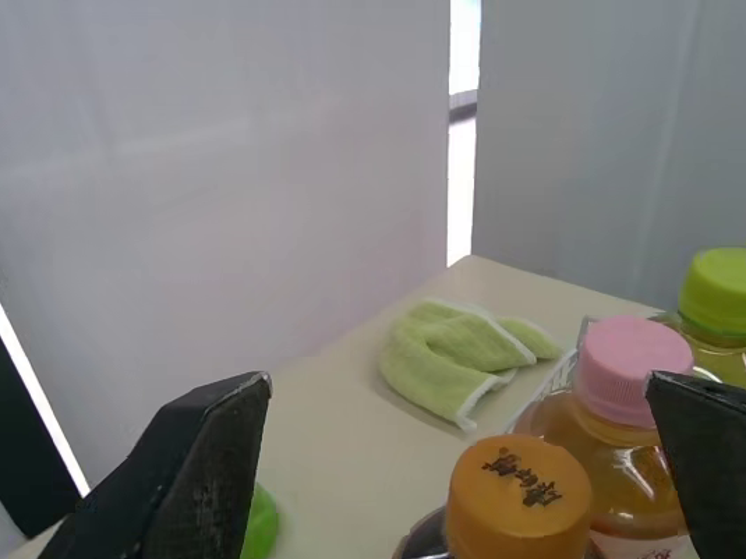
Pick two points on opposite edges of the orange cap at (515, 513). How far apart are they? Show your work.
True span ≈ 2.8 cm
Endpoints: (446, 507), (589, 520)
Apparent span = √((589 − 446)² + (520 − 507)²) = 144 px
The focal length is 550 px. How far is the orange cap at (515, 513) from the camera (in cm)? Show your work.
Depth = focal length × true span ÷ apparent span = 550 × 2.8 ÷ 144 = 10.7 cm
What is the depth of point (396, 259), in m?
0.922
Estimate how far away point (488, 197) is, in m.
0.965
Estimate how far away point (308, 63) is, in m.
0.665
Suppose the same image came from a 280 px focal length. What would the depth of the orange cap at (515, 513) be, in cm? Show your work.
Depth = focal length × true span ÷ apparent span = 280 × 2.8 ÷ 144 = 5.4 cm
